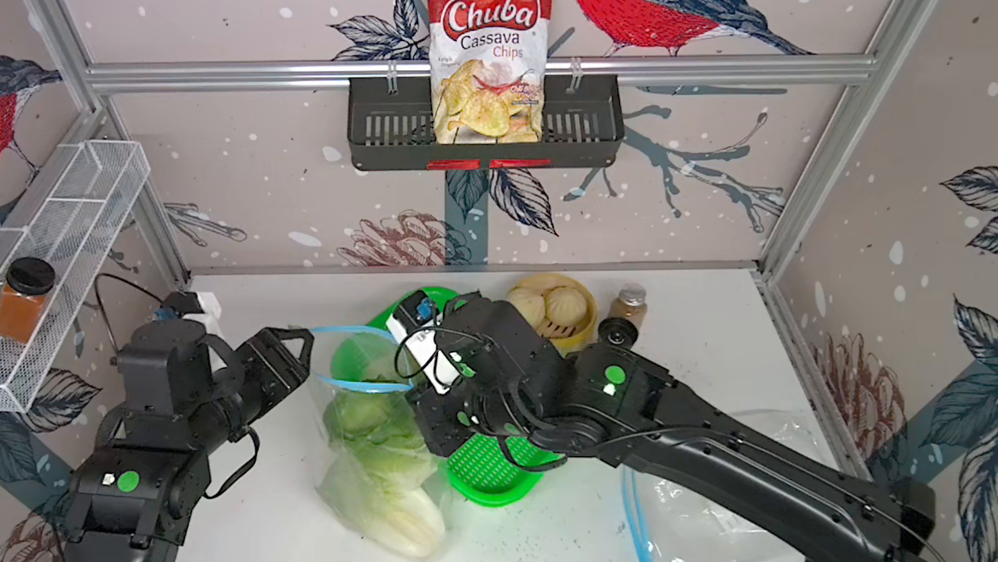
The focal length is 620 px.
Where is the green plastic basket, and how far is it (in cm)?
(486, 470), 95.4 cm
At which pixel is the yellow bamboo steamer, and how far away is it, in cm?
(565, 336), 109.7 cm
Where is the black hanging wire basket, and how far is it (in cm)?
(391, 120), 96.7 cm
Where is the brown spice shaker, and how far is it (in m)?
(630, 303), 1.042 m
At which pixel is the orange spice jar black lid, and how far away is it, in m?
(20, 307), 0.681 m
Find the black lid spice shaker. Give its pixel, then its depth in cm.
(614, 331), 98.2 cm
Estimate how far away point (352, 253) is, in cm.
126.1
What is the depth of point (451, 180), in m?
1.153
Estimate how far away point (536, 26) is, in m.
0.867
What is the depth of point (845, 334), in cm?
105.8
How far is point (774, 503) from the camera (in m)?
0.431
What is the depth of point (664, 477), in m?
0.453
